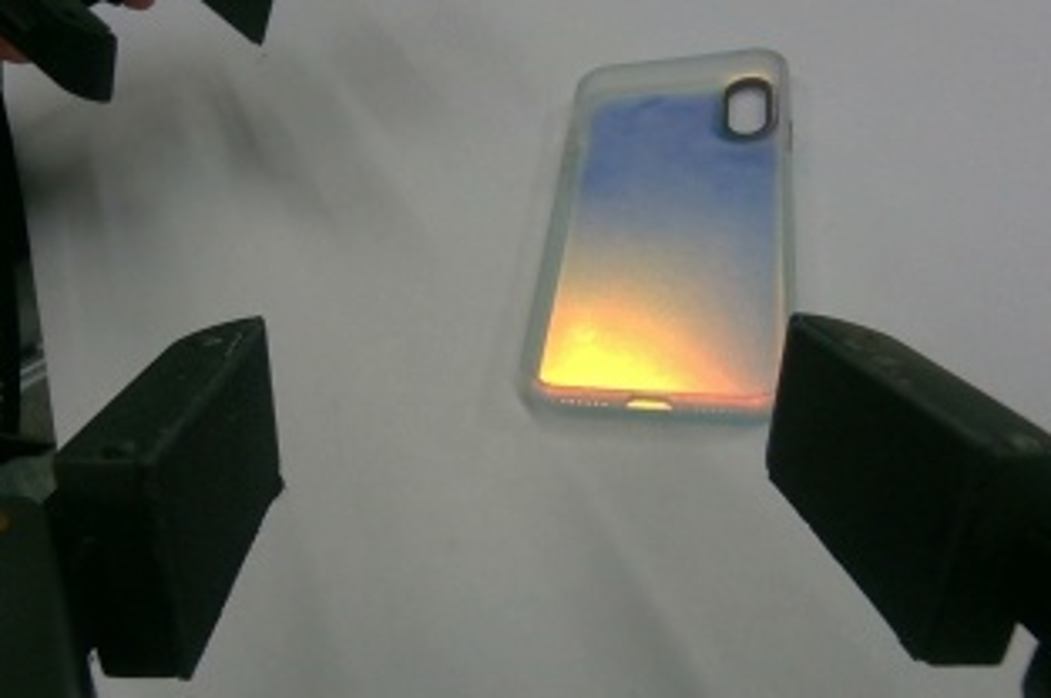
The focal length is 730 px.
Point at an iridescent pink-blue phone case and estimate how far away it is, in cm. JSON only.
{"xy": [669, 250], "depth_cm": 22.9}
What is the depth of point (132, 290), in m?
0.286
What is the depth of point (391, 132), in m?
0.300
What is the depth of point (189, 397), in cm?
7.9
